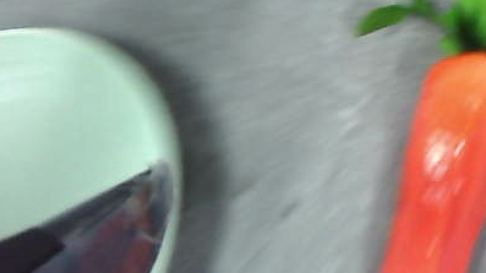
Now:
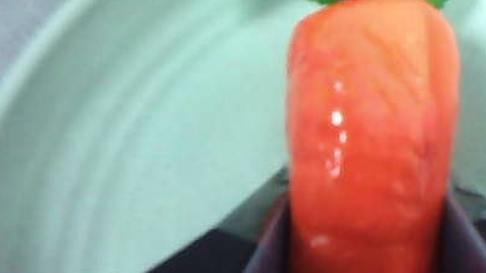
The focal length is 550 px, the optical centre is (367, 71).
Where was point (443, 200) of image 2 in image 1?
on the gripper
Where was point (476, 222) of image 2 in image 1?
on the gripper
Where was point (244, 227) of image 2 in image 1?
on the gripper
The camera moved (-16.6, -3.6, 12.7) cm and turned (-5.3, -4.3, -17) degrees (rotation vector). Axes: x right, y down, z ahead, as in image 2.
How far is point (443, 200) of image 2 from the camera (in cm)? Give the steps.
Same point in image 1: it moves with the camera, so can't triangulate
Estimated depth ≈ 11.1 cm
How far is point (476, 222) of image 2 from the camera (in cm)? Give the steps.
Same point in image 1: it moves with the camera, so can't triangulate
Estimated depth ≈ 10.1 cm
